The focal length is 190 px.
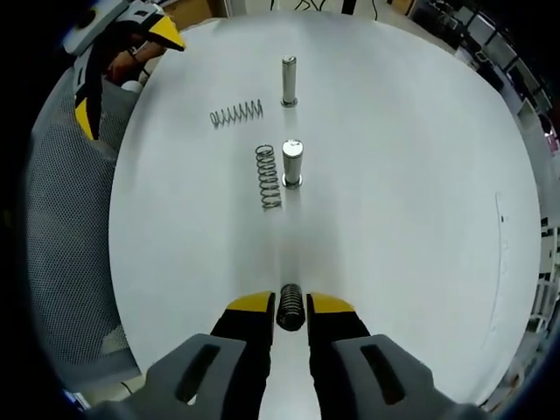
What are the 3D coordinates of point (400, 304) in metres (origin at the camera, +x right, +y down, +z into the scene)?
(0.107, 0.086, 0.136)

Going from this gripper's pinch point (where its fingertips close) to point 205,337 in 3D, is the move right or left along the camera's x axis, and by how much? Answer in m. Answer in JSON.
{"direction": "left", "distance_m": 0.036}

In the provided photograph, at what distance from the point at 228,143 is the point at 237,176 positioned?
0.120 ft

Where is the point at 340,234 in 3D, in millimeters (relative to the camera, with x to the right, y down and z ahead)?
(44, 17, 146)

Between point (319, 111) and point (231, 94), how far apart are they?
0.100 metres

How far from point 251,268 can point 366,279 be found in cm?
9.7

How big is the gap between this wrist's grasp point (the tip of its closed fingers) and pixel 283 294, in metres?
0.007

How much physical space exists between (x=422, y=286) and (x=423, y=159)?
5.26 inches

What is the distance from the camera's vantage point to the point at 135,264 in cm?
14.3

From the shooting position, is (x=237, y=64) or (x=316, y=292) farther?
(x=237, y=64)

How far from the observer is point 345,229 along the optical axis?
14.7 cm

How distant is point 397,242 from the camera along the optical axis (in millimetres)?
145

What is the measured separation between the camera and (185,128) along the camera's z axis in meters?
0.165

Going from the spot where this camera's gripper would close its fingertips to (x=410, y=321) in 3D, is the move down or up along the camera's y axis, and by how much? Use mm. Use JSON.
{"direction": "down", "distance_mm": 47}

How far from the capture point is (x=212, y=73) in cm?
17.8

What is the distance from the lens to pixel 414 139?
0.160 m

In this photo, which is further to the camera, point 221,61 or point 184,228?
point 221,61

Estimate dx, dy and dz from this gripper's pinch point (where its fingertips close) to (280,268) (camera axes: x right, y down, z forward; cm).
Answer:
(-0.9, -1.8, 1.8)

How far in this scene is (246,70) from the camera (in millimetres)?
177

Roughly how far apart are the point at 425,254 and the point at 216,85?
29.8cm

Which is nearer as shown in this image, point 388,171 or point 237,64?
point 388,171

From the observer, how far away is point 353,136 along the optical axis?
0.160 meters

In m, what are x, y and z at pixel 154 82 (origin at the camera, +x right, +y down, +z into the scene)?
(-0.216, -0.214, 0.184)

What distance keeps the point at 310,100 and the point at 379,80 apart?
0.365ft

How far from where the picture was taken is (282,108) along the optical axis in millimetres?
165
